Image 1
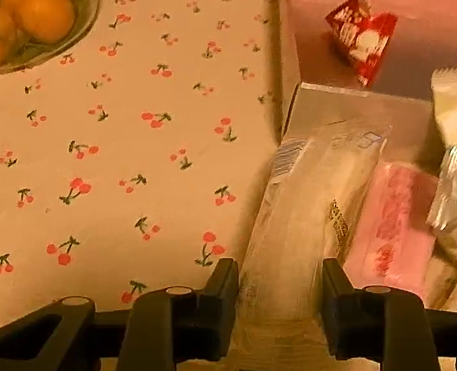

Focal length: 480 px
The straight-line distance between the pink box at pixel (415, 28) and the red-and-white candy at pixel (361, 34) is 10.8 cm.
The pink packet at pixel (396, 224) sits 20.7 cm from the camera.
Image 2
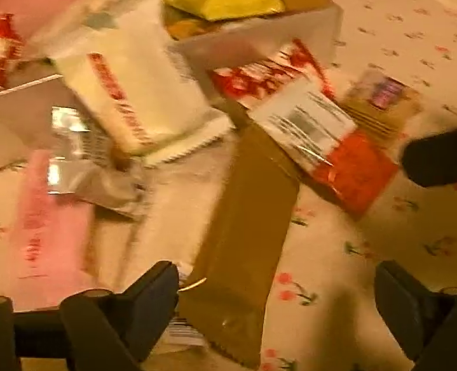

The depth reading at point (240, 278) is 17.9 cm.
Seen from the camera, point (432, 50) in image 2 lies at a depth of 33.8 cm.
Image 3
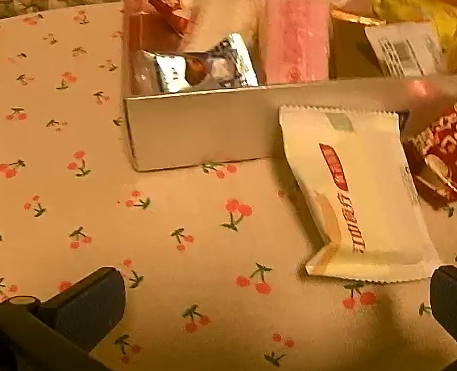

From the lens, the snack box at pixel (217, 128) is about 22.3 cm away.
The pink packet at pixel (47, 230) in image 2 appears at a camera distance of 18.6 cm.
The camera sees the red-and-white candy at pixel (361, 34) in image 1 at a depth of 29.7 cm.
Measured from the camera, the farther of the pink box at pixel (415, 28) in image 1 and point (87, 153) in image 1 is the pink box at pixel (415, 28) in image 1.
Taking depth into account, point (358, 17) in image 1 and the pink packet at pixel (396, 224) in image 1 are 16.5 cm apart.
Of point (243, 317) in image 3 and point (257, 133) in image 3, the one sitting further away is point (257, 133) in image 3.
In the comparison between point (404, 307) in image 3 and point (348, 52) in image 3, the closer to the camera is point (404, 307) in image 3.
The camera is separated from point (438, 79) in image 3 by 21.9 cm.
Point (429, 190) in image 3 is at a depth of 22.7 cm.
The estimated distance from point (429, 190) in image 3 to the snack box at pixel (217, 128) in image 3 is 11.2 cm.
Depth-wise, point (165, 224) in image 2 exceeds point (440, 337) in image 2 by 12.0 cm.
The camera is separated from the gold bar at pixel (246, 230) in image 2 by 18.9 cm.
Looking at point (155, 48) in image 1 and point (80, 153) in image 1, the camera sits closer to point (80, 153) in image 1.
